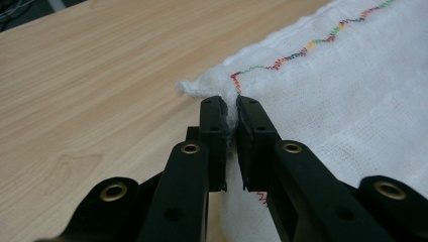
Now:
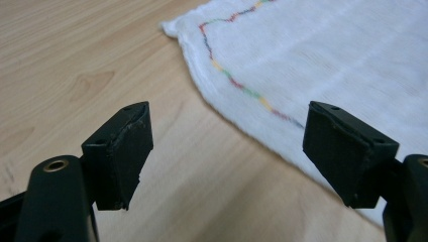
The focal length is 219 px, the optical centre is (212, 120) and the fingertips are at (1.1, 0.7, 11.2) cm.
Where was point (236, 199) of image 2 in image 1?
out of view
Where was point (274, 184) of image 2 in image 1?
out of view
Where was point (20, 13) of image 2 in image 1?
[13, 64]
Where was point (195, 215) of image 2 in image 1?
out of view
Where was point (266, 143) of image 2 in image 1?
out of view
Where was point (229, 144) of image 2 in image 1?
out of view
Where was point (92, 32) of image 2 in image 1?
[85, 95]
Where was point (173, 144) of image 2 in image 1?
out of view
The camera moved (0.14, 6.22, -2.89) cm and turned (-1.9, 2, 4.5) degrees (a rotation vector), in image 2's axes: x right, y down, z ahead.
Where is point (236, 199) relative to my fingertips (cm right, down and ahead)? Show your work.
Same point in image 1: out of view, so can't triangulate
Estimated depth ≈ 12.4 cm
Right of the camera = (x - centre x) × depth / focal length = (236 - 212) × 12.4 / 219 = 1.4 cm
Down from the camera = (y - centre y) × depth / focal length = (199 - 120) × 12.4 / 219 = 4.5 cm
Offset = (right, down, depth) - fingertips = (1.4, 4.5, 12.4) - (1.1, 0.7, 11.2) = (0.3, 3.8, 1.2) cm
Would the fingertips close on that exact spot? no
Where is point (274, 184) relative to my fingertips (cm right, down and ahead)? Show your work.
Same point in image 1: out of view, so can't triangulate
Estimated depth ≈ 12.9 cm
Right of the camera = (x - centre x) × depth / focal length = (274 - 212) × 12.9 / 219 = 3.7 cm
Down from the camera = (y - centre y) × depth / focal length = (184 - 120) × 12.9 / 219 = 3.8 cm
Offset = (right, down, depth) - fingertips = (3.7, 3.8, 12.9) - (1.1, 0.7, 11.2) = (2.6, 3.1, 1.7) cm
Would the fingertips close on that exact spot? no
